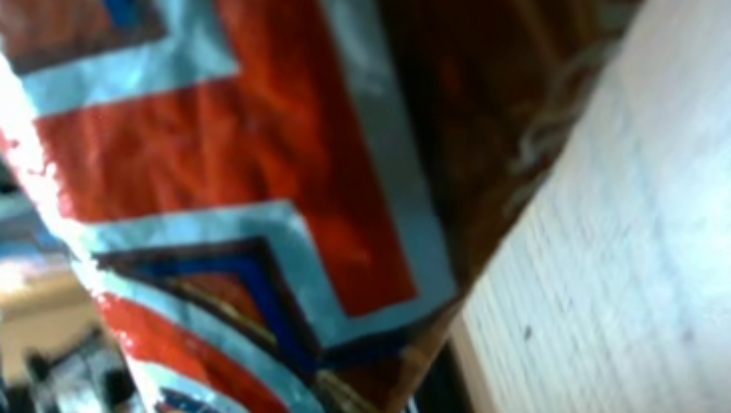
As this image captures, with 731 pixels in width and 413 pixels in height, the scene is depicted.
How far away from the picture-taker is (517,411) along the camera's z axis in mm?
225

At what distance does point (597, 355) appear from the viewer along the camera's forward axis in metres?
0.18

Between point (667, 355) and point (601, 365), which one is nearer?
point (667, 355)

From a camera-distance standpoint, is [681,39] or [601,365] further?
[601,365]

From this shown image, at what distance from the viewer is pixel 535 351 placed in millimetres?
207

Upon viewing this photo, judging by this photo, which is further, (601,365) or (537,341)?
(537,341)

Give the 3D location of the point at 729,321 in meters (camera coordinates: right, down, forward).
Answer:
(0.075, 0.024, 0.144)

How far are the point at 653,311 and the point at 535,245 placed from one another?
0.134 ft

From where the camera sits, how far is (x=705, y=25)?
0.13m

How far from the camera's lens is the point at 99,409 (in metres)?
1.25

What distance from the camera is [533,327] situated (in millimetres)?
206

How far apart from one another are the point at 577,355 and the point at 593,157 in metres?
0.06

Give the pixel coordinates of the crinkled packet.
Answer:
(203, 151)

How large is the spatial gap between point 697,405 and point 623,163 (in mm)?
57

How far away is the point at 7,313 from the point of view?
336.3cm

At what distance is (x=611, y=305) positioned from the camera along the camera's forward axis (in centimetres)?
17.3

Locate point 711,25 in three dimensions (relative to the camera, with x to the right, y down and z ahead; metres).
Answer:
(0.066, -0.035, 0.131)

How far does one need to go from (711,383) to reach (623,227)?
39mm
